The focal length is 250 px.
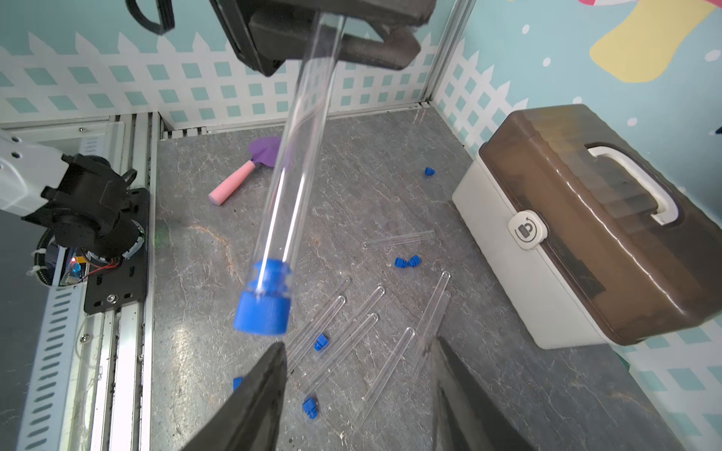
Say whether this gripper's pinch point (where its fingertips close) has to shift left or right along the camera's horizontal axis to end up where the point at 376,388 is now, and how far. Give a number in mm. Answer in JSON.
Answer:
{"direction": "right", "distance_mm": 31}

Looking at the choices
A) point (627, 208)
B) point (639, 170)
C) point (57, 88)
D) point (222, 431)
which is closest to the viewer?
point (222, 431)

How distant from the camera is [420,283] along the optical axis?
0.462m

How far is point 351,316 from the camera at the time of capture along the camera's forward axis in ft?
1.349

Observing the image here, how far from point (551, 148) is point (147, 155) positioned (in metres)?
0.726

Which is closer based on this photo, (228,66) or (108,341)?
(108,341)

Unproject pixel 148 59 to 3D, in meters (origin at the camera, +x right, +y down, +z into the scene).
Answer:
(-0.406, -0.291, 0.494)

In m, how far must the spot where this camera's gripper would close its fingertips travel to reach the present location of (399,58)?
0.149

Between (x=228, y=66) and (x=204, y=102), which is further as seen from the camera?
(x=204, y=102)

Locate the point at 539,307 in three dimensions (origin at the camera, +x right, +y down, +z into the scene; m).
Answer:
(0.305, 0.138, 0.417)

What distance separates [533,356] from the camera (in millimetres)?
429

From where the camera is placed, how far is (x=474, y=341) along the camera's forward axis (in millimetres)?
424

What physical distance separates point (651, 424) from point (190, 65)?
1023 mm

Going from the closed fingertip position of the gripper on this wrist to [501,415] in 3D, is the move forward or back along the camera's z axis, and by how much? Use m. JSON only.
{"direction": "back", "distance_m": 0.031}

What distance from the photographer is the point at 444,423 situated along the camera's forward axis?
0.083 m

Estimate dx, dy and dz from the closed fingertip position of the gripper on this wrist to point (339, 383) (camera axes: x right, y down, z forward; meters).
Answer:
(-0.023, 0.170, 0.266)

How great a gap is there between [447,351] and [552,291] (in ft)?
1.333

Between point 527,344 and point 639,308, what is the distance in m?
0.179

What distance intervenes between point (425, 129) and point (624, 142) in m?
0.402

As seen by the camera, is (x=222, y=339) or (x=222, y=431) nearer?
(x=222, y=431)

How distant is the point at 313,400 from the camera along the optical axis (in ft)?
1.134

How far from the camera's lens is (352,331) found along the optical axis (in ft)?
1.314

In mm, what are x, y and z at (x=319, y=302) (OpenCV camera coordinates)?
(-60, 129, 415)

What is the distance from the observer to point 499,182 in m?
0.437

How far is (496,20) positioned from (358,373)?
2.413ft

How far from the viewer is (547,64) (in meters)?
0.502

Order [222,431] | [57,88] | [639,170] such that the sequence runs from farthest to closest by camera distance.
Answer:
[57,88]
[639,170]
[222,431]
